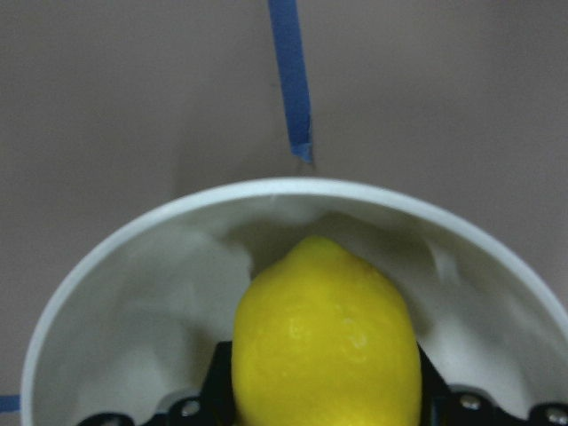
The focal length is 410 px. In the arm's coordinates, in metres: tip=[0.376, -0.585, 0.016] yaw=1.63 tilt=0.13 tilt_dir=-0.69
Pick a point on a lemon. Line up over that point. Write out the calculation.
Lemon: at (326, 355)
Spot straight below the gripper: (317, 335)
Offset right in the image ≈ 0.004 m
Offset up in the image ≈ 0.029 m (measured in the arm's xy plane; from this camera angle, the point appears below the landing spot)
Image right, in the arm's axes = (cos(yaw), sin(yaw)) = (cos(1.63), sin(1.63)) = (-0.059, 0.998)
Image up, in the arm's axes = (-sin(yaw), cos(yaw)) = (-0.998, -0.059)
Move = offset right × image right + offset up × image up = 0.004 × (-0.059, 0.998) + 0.029 × (-0.998, -0.059) = (-0.029, 0.002) m
New position = tip + move = (0.376, -0.585) + (-0.029, 0.002) = (0.347, -0.583) m
Distance to move = √((-0.029)² + 0.002²) = 0.029 m
Already lined up (within 0.02 m)? 0.029 ≥ 0.02, so no
